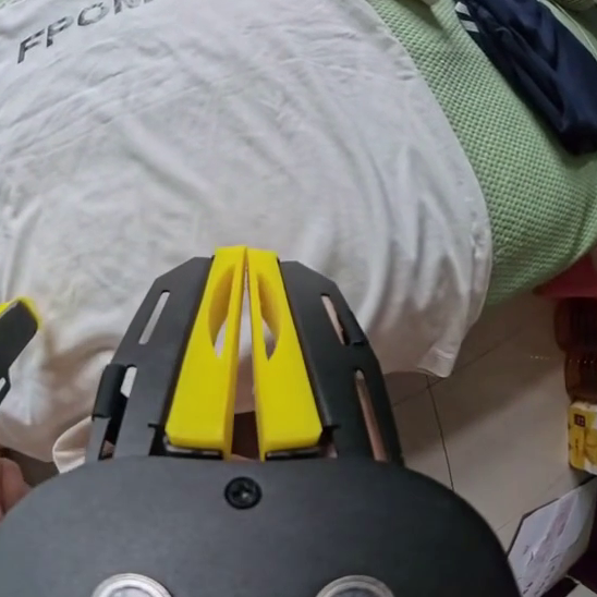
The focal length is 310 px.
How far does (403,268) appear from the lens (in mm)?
234

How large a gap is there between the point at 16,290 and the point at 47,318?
49mm

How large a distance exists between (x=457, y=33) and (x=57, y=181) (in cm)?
48.6

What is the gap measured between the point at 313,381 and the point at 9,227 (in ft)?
1.04

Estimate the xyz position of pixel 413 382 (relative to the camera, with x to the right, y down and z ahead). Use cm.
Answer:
(32.3, 23.6, 82.1)

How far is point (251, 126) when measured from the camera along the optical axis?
0.22 meters

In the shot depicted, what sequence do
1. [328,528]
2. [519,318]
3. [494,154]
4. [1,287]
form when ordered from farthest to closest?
[519,318] → [494,154] → [1,287] → [328,528]

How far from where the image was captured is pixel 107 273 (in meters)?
0.21

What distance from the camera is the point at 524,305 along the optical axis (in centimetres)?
87.2

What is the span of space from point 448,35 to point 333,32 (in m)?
0.16

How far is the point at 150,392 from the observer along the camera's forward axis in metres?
0.07

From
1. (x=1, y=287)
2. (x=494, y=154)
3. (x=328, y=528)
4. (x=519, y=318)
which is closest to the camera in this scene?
(x=328, y=528)

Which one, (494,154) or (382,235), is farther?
(494,154)

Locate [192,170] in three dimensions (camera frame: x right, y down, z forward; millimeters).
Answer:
(-83, -101, 218)

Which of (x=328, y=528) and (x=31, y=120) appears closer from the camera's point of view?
(x=328, y=528)

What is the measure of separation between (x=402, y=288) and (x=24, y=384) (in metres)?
0.35

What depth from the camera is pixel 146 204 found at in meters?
0.21

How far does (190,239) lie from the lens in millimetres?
217

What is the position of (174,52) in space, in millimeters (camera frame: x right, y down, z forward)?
(-112, -235, 217)

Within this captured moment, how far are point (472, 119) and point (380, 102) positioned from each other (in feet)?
0.37

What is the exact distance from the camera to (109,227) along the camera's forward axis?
0.694ft

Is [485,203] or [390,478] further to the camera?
[485,203]

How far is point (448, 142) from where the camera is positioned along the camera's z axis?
0.24m
